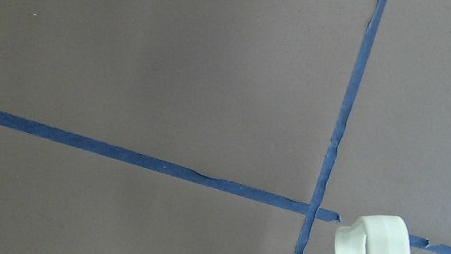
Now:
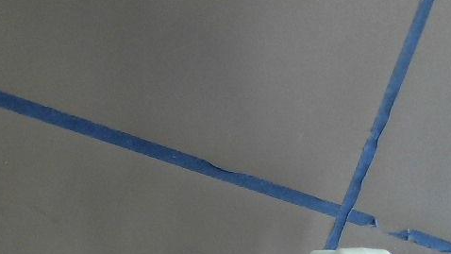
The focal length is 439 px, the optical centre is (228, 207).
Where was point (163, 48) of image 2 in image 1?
[153, 75]
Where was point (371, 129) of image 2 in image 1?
[331, 139]
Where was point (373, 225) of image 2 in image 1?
[337, 220]
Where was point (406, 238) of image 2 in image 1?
hidden
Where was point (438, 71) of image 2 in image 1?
[383, 88]
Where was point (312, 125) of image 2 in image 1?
[282, 136]
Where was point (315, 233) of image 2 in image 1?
[289, 230]
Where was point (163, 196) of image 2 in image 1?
[156, 202]
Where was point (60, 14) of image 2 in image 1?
[64, 48]
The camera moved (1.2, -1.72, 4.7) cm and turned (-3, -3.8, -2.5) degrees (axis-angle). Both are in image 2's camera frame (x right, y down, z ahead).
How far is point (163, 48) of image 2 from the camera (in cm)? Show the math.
In image 1: (153, 75)
Lens distortion: small
Without the rotation = (153, 75) rotated by (3, 3.8, 2.5) degrees = (188, 48)
Shift in x = 188 - 163 = 25 px
Pixels from centre = 188 - 228 = -40 px
Depth = (focal length * move right - pixels from centre * move ahead) / shift = (439 * 1.2 - (-40) * 4.7) / 25 = (526.8 - (-188)) / 25 = 714.8 / 25 = 28.6 cm
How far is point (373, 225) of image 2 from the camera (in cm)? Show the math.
In image 1: (337, 220)
Lens distortion: small
Without the rotation = (337, 220) rotated by (3, 3.8, 2.5) degrees = (368, 203)
Shift in y = 203 - 225 = -22 px
Pixels from centre = 203 - 207 = -4 px
Depth = (focal length * move down - pixels from centre * move ahead) / shift = (439 * (-1.72) - (-4) * 4.7) / (-22) = (-755.08 - (-18.8)) / (-22) = -736.28 / (-22) = 33.5 cm
